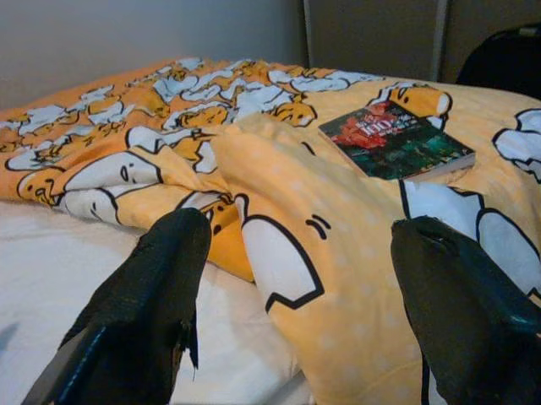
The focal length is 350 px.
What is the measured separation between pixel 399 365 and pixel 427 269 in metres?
0.205

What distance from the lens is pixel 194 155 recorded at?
1.695ft

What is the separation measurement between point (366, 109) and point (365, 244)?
1.200ft

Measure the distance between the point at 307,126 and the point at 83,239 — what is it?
1.275 feet

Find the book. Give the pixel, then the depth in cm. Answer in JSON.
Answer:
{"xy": [396, 140], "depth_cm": 49.9}

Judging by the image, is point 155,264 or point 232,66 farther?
point 232,66

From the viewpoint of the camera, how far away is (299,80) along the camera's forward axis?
0.829m

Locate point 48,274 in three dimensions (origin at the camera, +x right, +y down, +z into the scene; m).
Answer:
(-0.271, 0.087, 0.414)

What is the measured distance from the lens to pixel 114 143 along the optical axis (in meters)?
0.544

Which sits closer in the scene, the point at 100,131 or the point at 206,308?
the point at 206,308

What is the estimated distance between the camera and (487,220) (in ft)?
1.142

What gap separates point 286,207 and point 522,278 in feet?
0.786

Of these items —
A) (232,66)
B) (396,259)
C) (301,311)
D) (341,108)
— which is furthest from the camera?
(232,66)

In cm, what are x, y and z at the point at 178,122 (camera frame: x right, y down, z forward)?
(-20.5, -17.2, 74.8)

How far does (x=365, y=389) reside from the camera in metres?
0.248

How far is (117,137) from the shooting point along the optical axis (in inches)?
22.01

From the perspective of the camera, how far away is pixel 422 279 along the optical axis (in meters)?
0.086

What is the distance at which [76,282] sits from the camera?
0.394 metres
